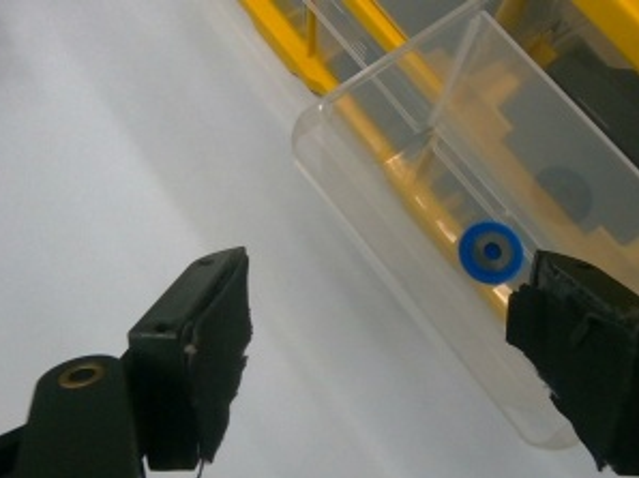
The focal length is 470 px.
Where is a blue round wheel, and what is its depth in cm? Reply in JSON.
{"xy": [489, 251], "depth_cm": 20.8}
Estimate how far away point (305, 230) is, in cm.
33.6
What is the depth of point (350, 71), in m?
0.313
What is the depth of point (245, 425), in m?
0.302
